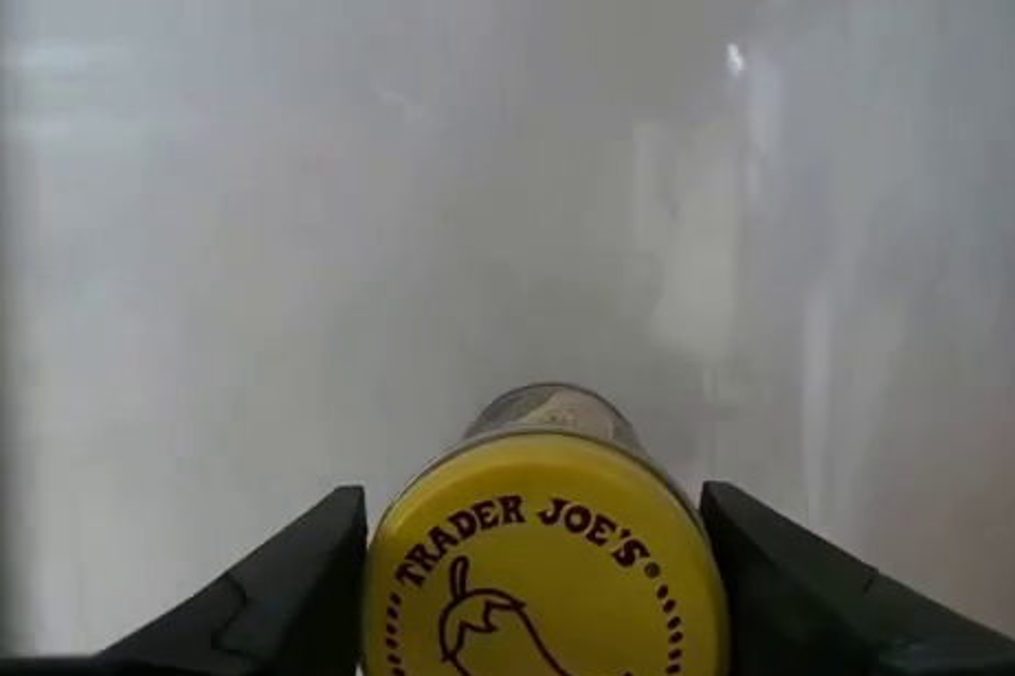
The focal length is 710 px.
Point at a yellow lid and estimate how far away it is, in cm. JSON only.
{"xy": [548, 600], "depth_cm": 8.1}
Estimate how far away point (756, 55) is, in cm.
18.9
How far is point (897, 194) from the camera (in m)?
0.187
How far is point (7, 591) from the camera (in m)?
0.252
